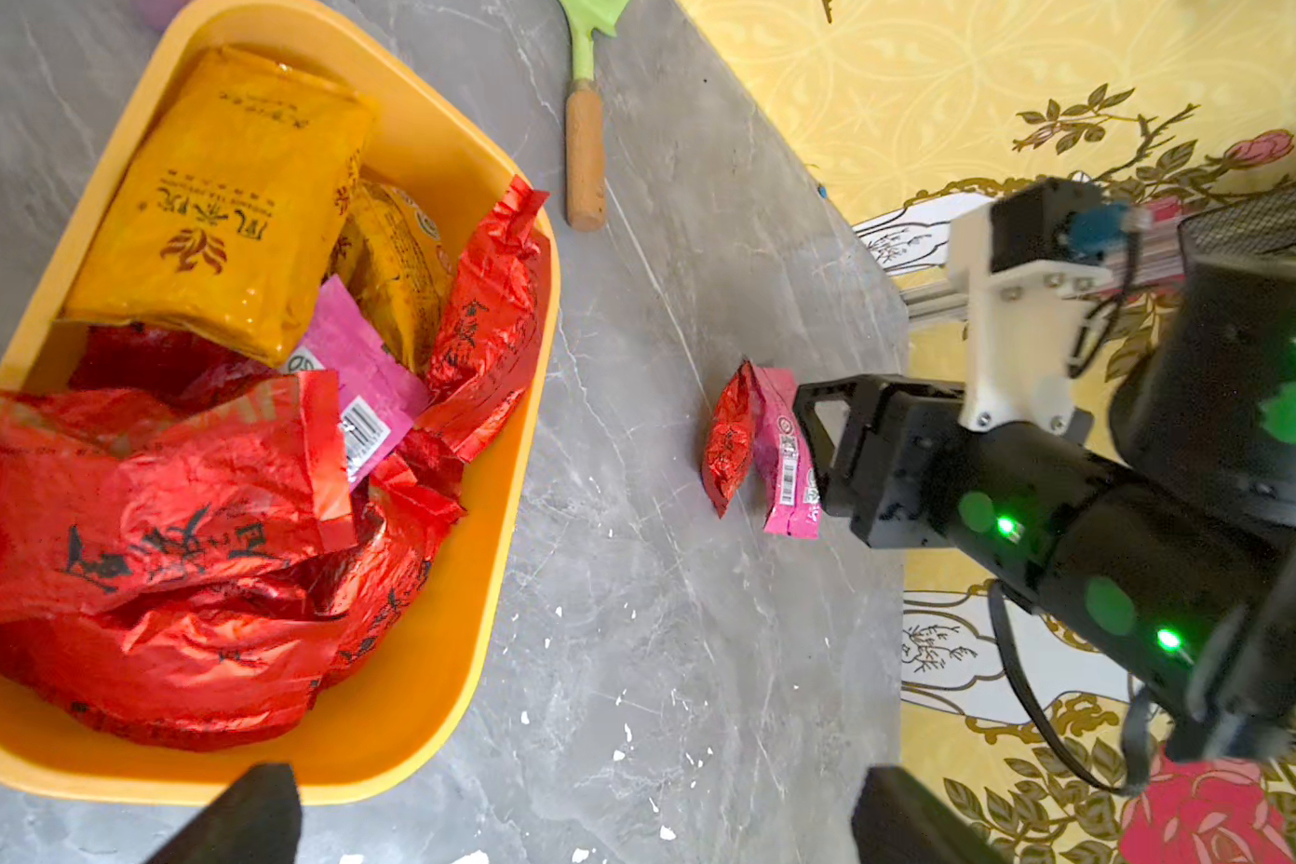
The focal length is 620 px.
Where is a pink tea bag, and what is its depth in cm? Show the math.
Pixel: (795, 505)
Endpoints: (772, 367), (795, 537)
Apparent size = √((795 - 772)² + (537 - 367)²) = 172 px
Real size ≈ 13.4 cm
Depth = focal length · real size / apparent size = 620 · 13.4 / 172 = 48.3 cm
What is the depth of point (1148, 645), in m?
0.191
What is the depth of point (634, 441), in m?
0.417
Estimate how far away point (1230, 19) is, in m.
0.481
